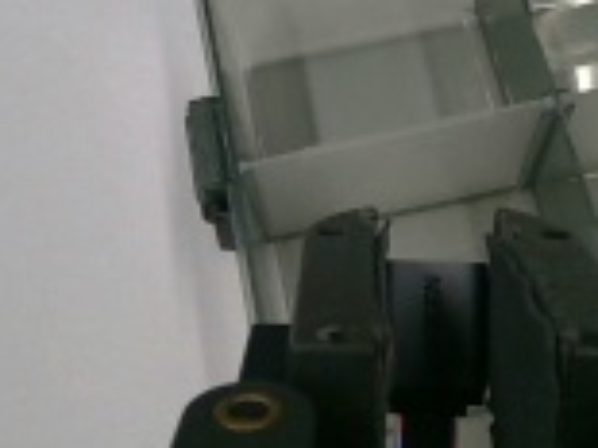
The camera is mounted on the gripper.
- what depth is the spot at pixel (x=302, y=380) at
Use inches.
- Approx. 2.9 inches
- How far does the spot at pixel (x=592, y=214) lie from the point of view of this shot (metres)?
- Approx. 0.154 metres
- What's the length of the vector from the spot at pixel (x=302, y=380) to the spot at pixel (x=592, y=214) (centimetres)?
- Approx. 9.9 centimetres
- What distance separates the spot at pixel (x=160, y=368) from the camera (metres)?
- Approx. 0.193 metres
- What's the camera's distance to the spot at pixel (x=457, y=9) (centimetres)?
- Approx. 20.6 centimetres
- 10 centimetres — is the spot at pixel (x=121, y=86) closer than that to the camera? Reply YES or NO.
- NO
